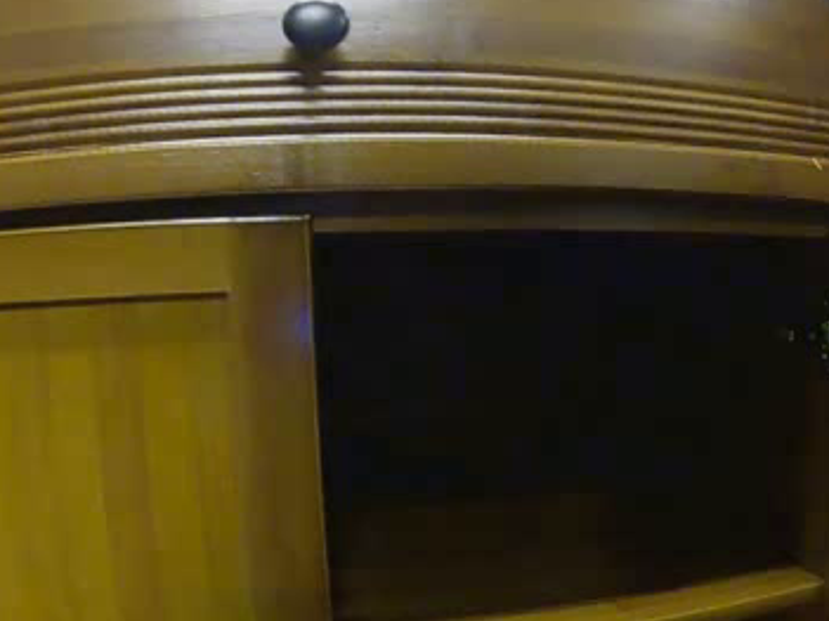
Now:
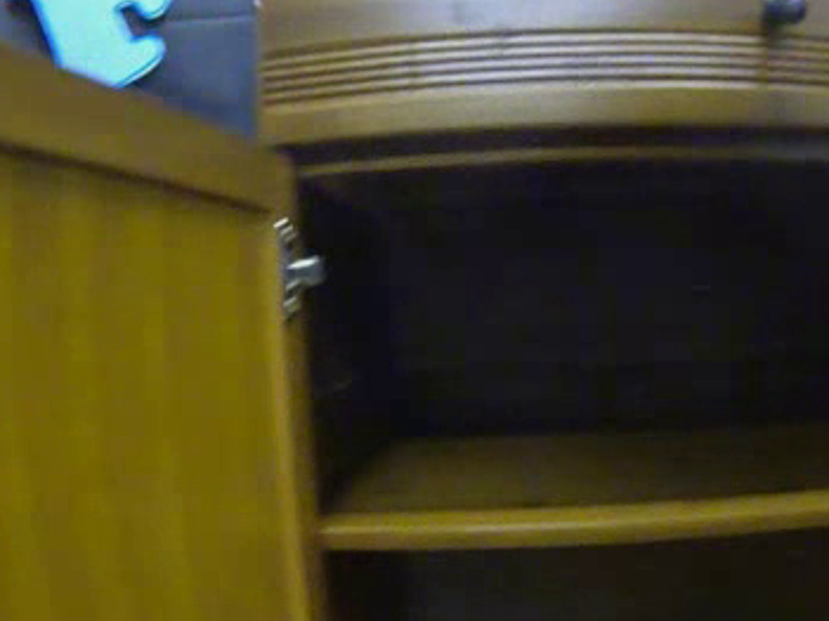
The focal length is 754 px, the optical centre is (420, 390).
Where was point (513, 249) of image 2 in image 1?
hidden
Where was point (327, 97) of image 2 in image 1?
out of view
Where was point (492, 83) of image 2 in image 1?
out of view
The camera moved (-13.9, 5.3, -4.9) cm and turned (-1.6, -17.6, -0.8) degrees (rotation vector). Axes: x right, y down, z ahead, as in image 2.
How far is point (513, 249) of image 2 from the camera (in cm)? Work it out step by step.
Match in image 1: hidden, so can't triangulate
Depth by eye ≈ 67.9 cm
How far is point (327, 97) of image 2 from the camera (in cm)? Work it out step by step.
Match in image 1: out of view, so can't triangulate
Depth by eye ≈ 34.4 cm
